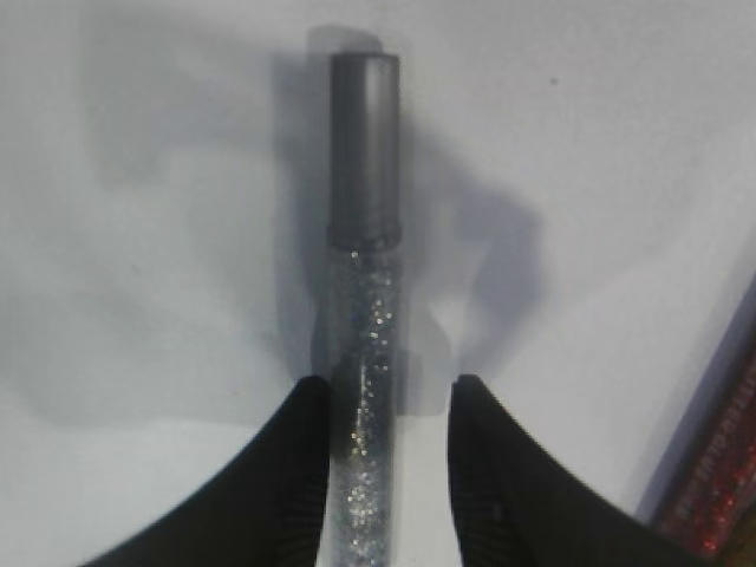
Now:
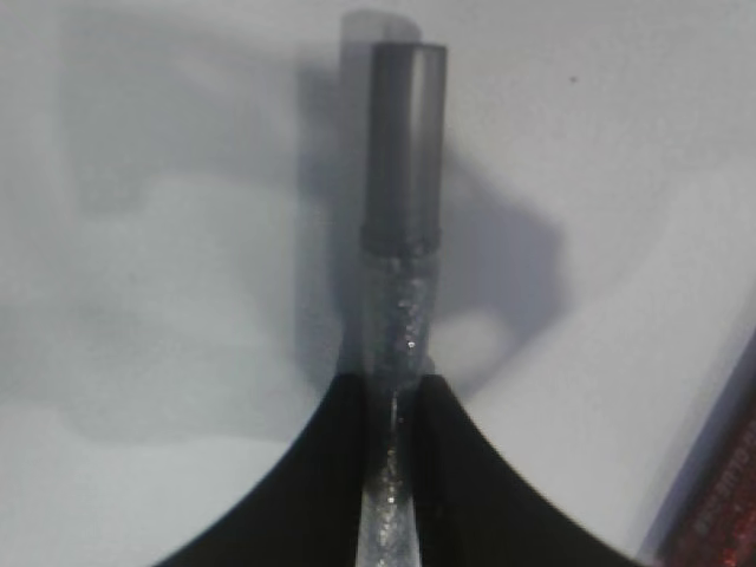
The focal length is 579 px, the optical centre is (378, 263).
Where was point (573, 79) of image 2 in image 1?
[553, 80]
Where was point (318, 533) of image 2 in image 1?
on the gripper
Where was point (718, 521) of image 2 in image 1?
[698, 506]
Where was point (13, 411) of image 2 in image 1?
[20, 397]
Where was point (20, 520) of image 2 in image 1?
[25, 504]
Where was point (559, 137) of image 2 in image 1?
[540, 135]
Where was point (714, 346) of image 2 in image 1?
[691, 336]
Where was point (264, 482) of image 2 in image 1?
on the gripper
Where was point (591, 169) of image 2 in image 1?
[571, 165]
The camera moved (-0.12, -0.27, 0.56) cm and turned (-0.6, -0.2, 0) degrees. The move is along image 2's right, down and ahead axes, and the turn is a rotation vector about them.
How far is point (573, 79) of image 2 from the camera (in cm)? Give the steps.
Same point in image 1: (553, 80)
Lens distortion: small
Corrected for the turn = (553, 80) rotated by (0.6, 0.2, 0) degrees = (556, 73)
Parallax in x = 556 - 573 = -17 px
Pixels from centre = 556 - 378 = 178 px
Depth = (focal length · move right - pixels from centre · move ahead) / parallax = (579 · (-0.12) - 178 · 0.56) / (-17) = (-69.48 - 99.68) / (-17) = -169.16 / (-17) = 10.0 cm
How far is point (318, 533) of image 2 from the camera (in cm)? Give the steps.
Same point in image 1: it moves with the camera, so can't triangulate
Depth ≈ 6.7 cm
